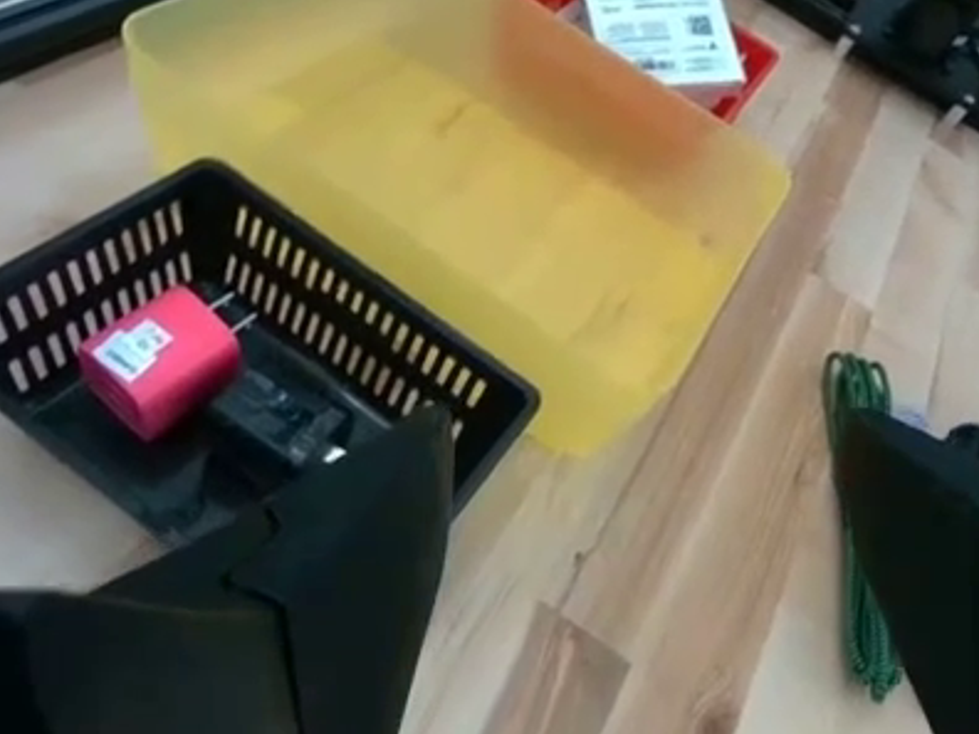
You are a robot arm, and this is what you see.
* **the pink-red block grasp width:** 4.7cm
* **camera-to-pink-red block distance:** 26.1cm
